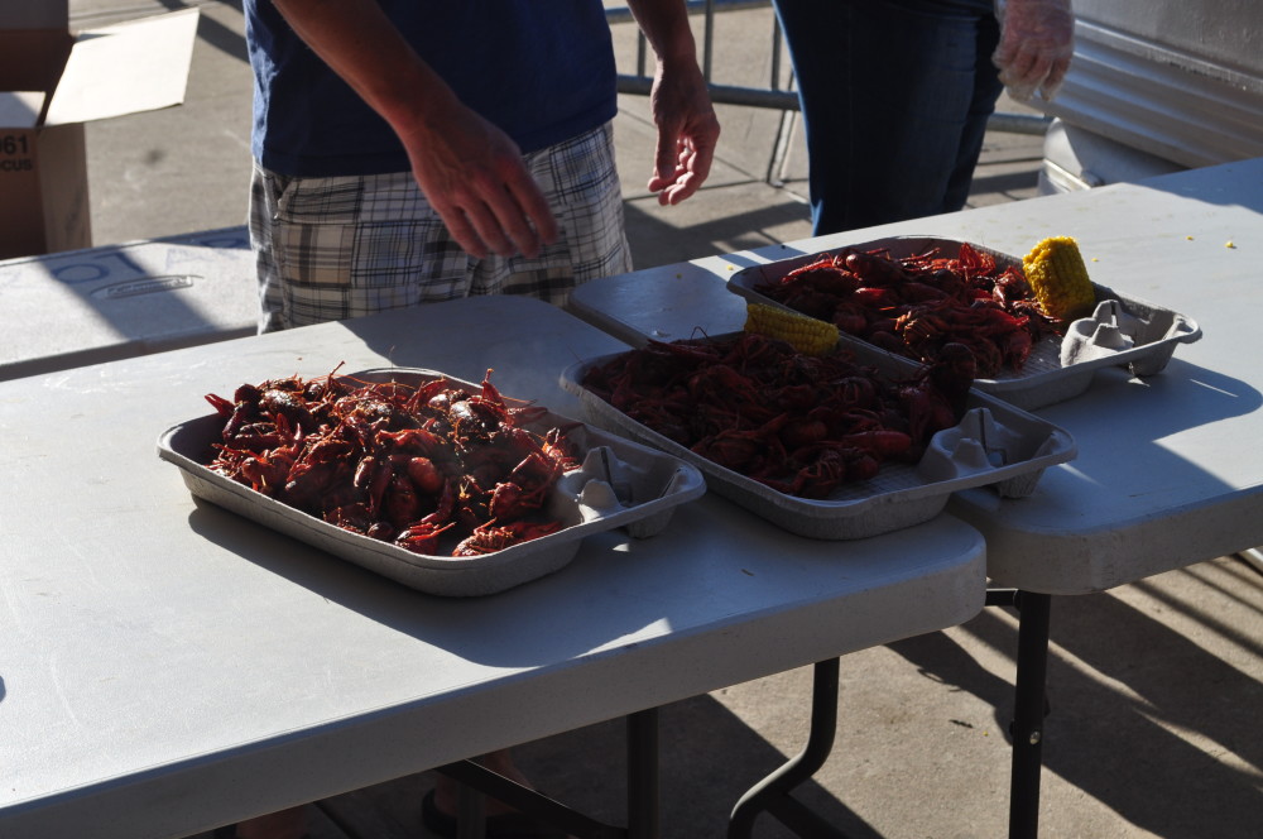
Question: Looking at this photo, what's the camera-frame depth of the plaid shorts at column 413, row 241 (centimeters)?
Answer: Around 220.4 centimeters

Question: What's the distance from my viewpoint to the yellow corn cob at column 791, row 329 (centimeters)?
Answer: Around 192.9 centimeters

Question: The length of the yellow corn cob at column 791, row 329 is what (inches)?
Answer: Around 3.5 inches

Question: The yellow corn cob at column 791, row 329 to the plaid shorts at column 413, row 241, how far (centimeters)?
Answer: Around 48.1 centimeters

